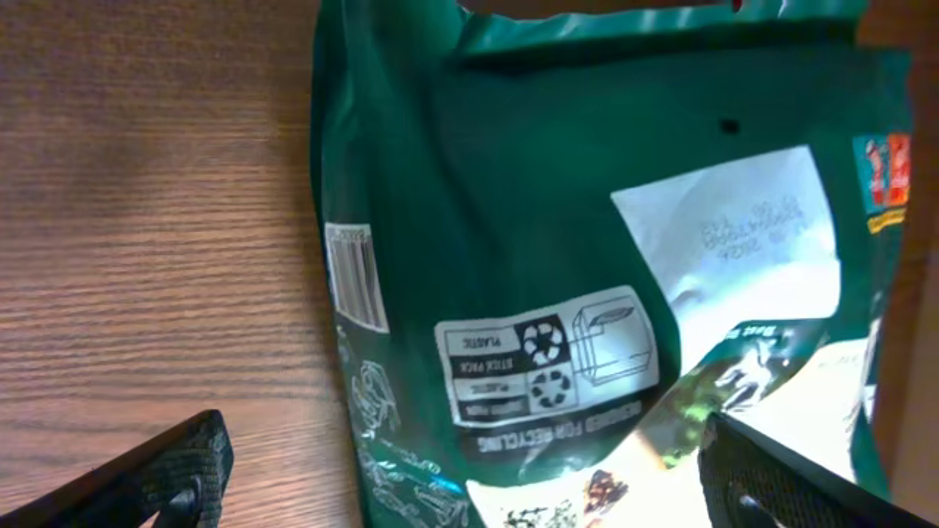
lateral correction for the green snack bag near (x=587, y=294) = right
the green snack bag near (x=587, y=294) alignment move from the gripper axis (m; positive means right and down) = 0.024, -0.026
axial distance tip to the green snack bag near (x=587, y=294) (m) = 0.012
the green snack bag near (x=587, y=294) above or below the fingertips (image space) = above
